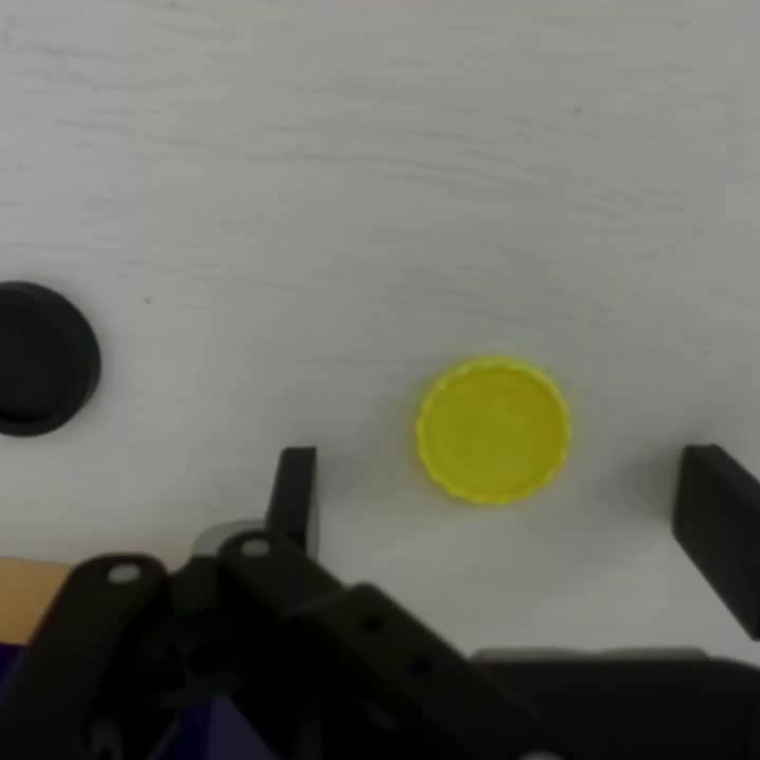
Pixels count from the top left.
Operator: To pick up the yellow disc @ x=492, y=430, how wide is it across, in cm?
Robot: 3.2 cm.
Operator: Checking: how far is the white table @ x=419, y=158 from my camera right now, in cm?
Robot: 14.8 cm.
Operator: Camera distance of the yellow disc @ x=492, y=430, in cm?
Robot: 16.1 cm.
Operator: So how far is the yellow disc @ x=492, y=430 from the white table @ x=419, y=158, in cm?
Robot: 5.7 cm.
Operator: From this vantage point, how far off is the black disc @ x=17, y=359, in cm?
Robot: 16.0 cm.
